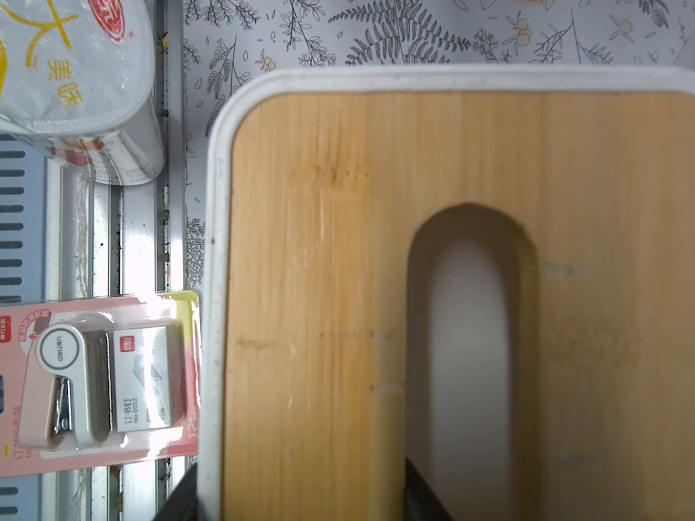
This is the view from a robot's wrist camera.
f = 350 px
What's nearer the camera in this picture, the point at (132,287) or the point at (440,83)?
the point at (440,83)
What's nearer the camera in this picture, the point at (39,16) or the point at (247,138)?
the point at (247,138)
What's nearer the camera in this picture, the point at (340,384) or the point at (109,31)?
the point at (340,384)
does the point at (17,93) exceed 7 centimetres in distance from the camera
yes
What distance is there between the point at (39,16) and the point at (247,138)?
12.4 centimetres
